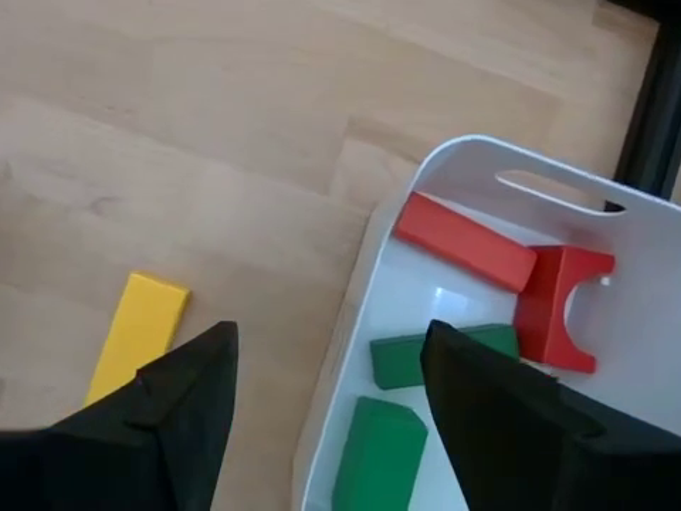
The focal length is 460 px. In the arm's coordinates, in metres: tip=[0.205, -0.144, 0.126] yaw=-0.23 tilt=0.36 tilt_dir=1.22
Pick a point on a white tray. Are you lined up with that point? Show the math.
White tray: at (673, 284)
Going straight down, the gripper lands at: (300, 291)
Error right in the picture ~ 0.164 m
Error up in the picture ~ 0.007 m
Picture right, in the arm's axes = (cos(yaw), sin(yaw)) = (cos(-0.23), sin(-0.23)) = (0.974, -0.228)
Picture up, in the arm's axes = (-sin(yaw), cos(yaw)) = (0.228, 0.974)
Move = error right * picture right + error up * picture up = 0.164 * (0.974, -0.228) + 0.007 * (0.228, 0.974) = (0.161, -0.031) m
New position = tip + move = (0.205, -0.144) + (0.161, -0.031) = (0.366, -0.175) m
Distance to move = sqrt(0.161**2 + (-0.031)**2) = 0.164 m
Lined up (within 0.02 m)? 0.164 >= 0.02, so no
